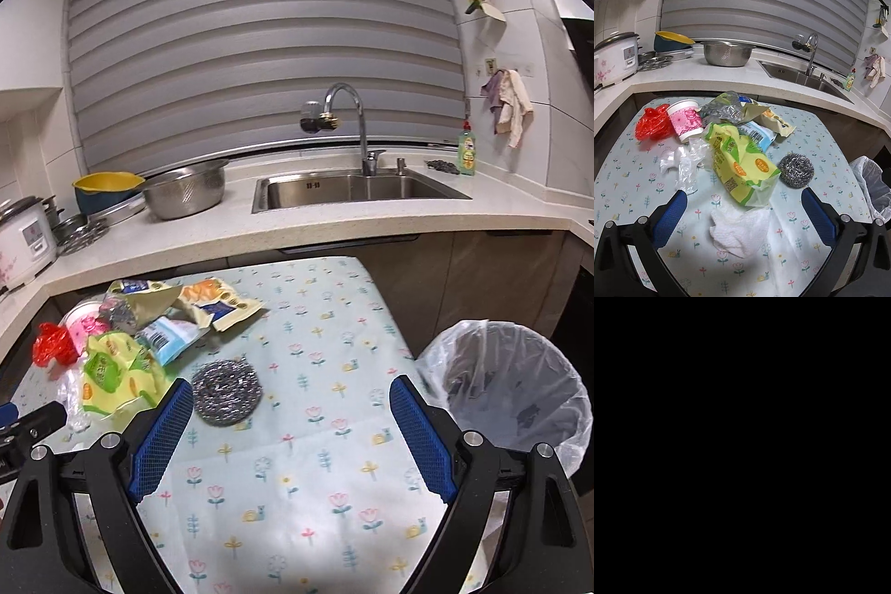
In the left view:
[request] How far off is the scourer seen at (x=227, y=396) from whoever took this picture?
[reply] 26 cm
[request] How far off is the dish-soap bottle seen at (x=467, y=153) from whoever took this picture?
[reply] 84 cm
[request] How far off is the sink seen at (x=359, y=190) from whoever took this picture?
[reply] 95 cm
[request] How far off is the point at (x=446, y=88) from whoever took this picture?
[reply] 84 cm
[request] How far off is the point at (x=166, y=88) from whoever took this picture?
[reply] 77 cm
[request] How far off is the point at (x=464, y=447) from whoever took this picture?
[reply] 6 cm
